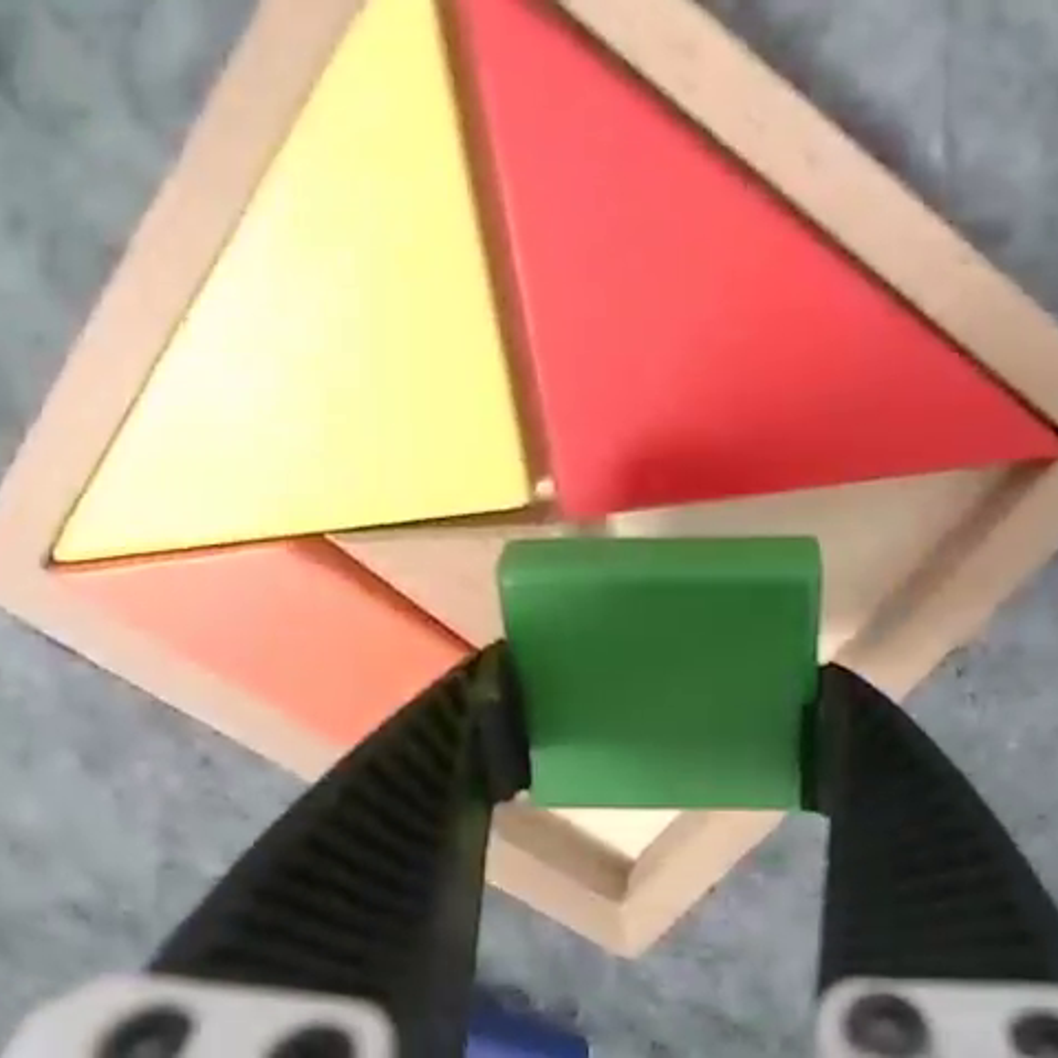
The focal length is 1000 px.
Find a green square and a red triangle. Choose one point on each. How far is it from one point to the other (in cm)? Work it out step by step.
Green square: at (662, 664), depth ≈ 12.1 cm
Red triangle: at (708, 289), depth ≈ 12.9 cm
Difference in the image plane ≈ 4.8 cm
Depth difference = 12.9 − 12.1 = 0.8 cm
Distance = √(difference in the image plane² + depth difference²) = √(4.8² + 0.8²) = 4.9 cm
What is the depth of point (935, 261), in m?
0.127
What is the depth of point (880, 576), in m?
0.152
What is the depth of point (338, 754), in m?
0.158
